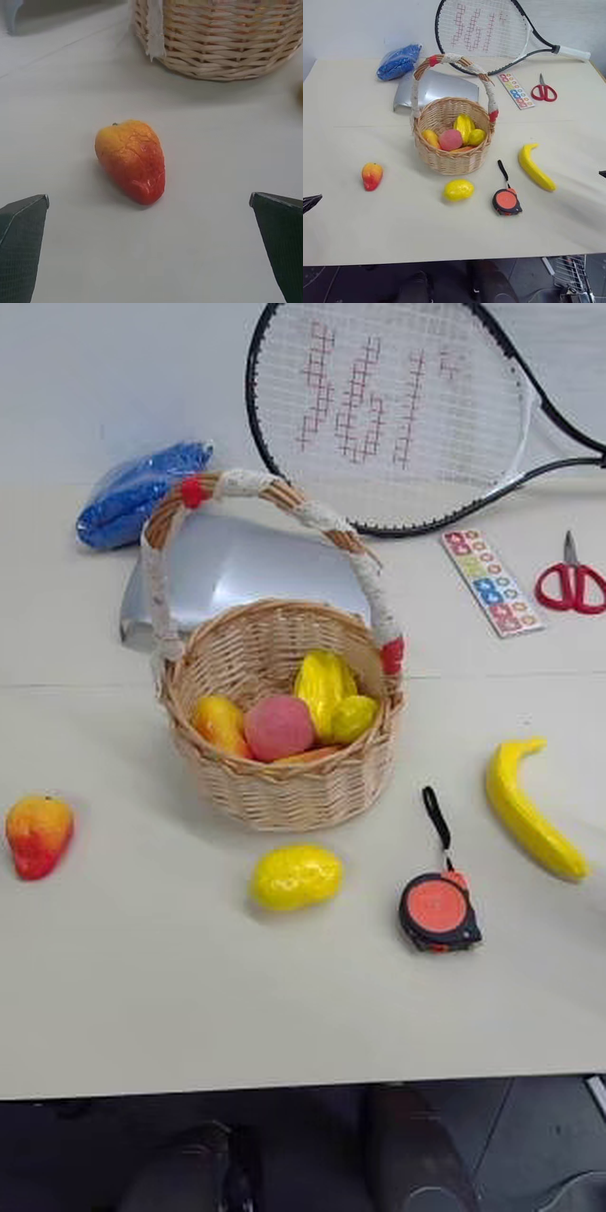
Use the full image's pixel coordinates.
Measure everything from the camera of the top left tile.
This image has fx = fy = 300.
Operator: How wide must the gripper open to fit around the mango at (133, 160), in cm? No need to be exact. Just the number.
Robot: 5
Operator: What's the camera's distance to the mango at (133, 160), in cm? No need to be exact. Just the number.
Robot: 23
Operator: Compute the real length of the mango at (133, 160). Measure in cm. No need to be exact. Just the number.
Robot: 7
